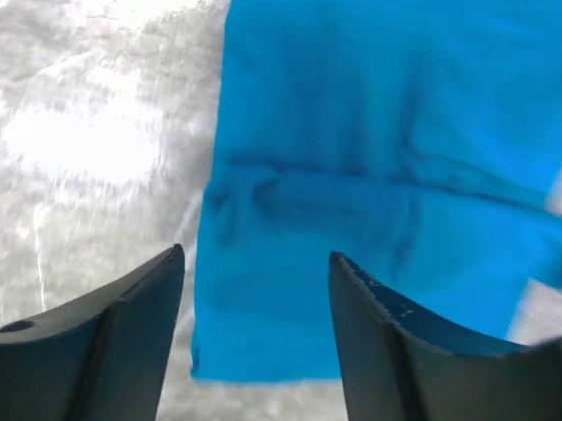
Which is more close to camera, the point at (235, 395) or the point at (217, 11)?
The point at (217, 11)
please estimate depth for the point at (459, 238)
Roughly 0.230 metres
How distant is the point at (217, 11) from the point at (159, 81)?
Roughly 0.041 metres
Depth to the point at (400, 288), please.
Roughly 0.234 metres
Check whether the distance from the camera to the point at (237, 253) exceeds 0.1 metres.
Yep
